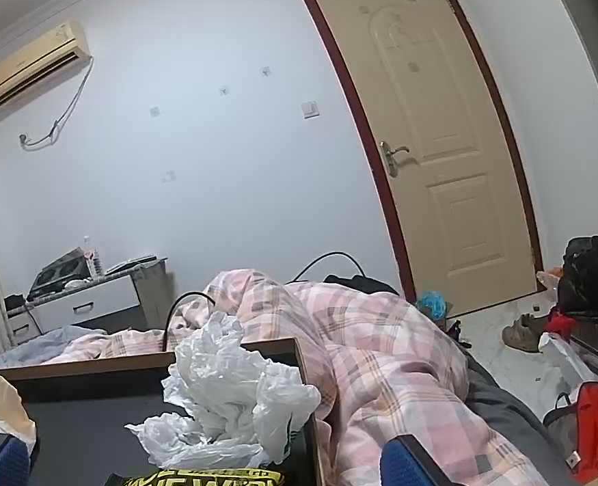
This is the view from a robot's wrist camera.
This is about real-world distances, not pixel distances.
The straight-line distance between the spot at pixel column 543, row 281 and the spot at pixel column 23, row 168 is 287 cm.
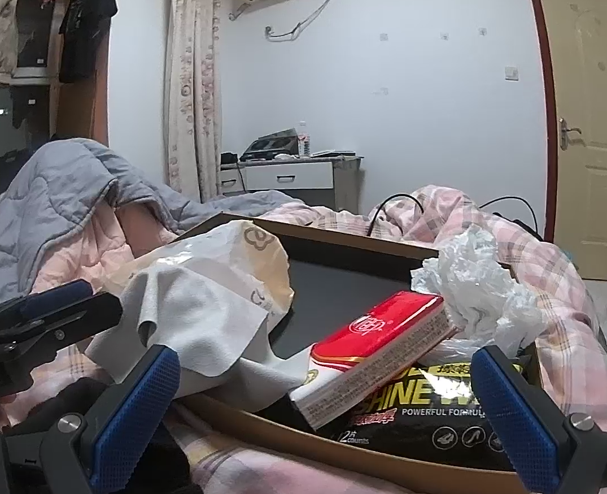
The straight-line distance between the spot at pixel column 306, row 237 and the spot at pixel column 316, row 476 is 26 cm.
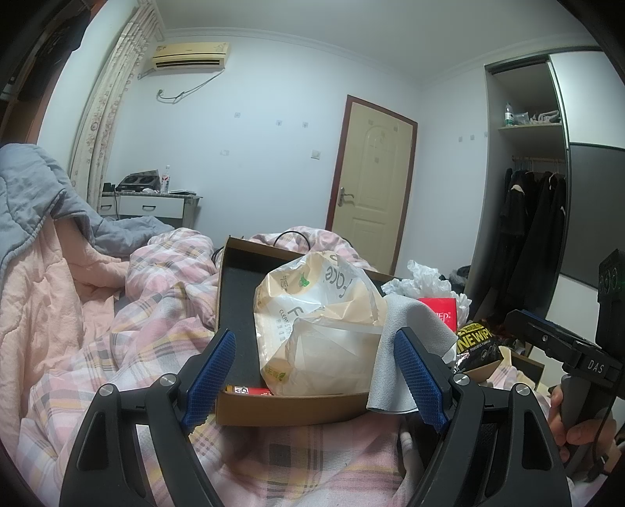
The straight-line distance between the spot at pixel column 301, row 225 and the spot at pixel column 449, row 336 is 221 cm.
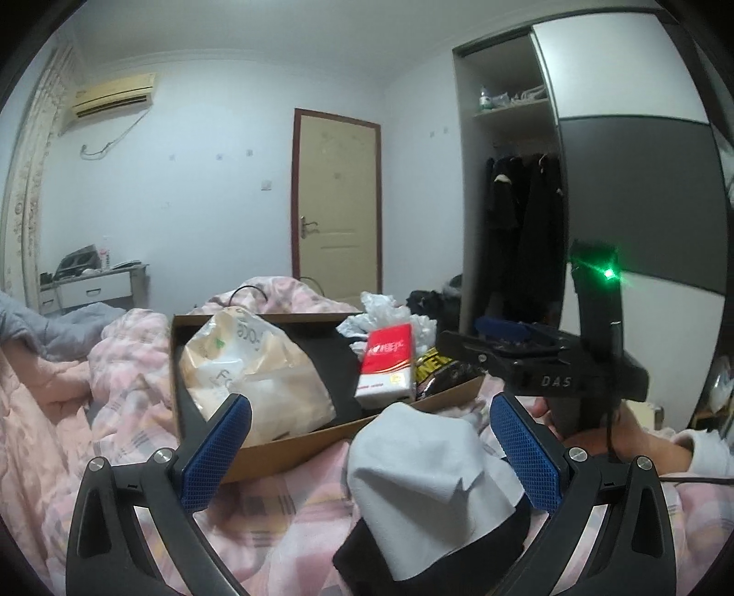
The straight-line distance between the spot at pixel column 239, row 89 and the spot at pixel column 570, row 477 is 276 cm.
